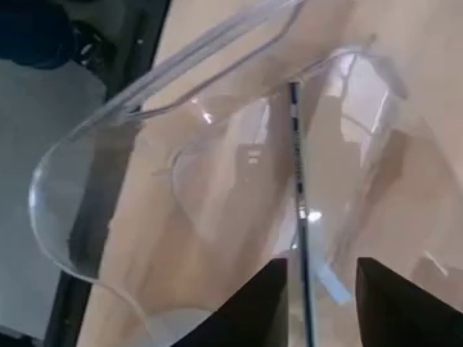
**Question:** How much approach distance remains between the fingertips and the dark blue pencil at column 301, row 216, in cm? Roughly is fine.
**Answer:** ~14 centimeters

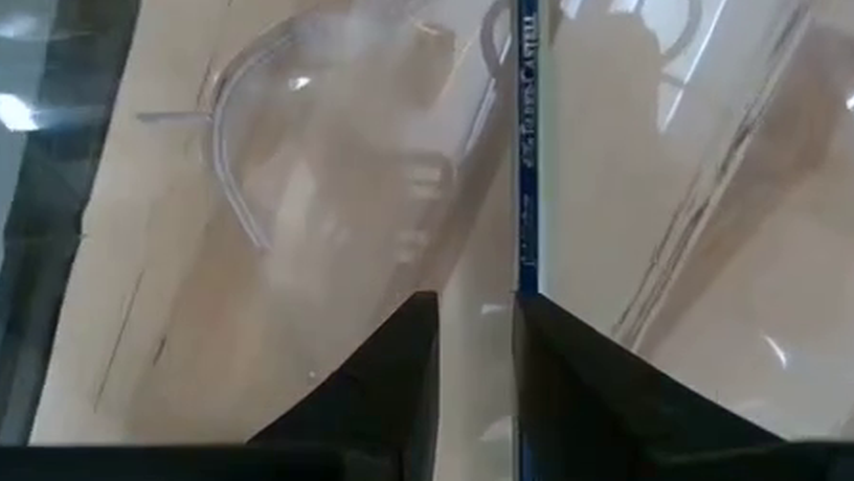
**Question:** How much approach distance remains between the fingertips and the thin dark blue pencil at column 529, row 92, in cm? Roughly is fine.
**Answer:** ~4 centimeters

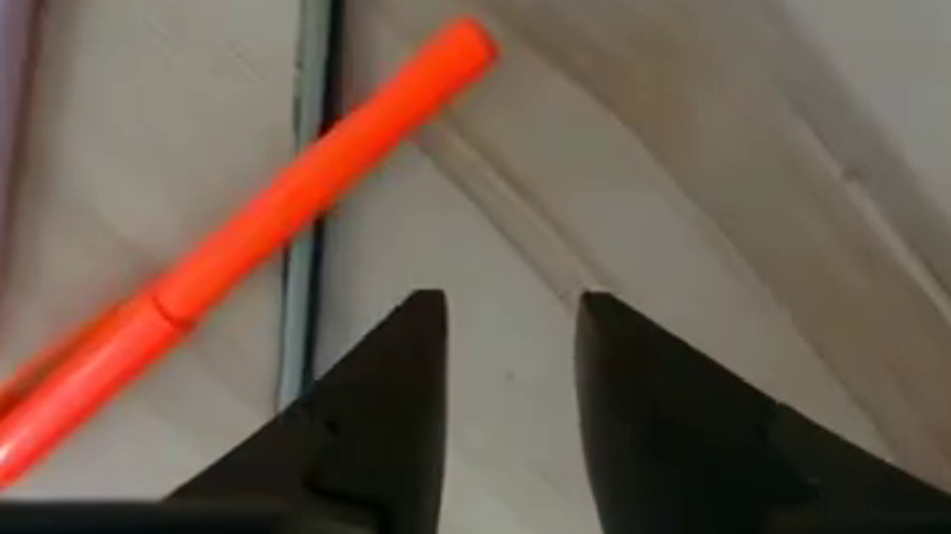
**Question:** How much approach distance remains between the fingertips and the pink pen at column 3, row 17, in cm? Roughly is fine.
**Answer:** ~6 centimeters

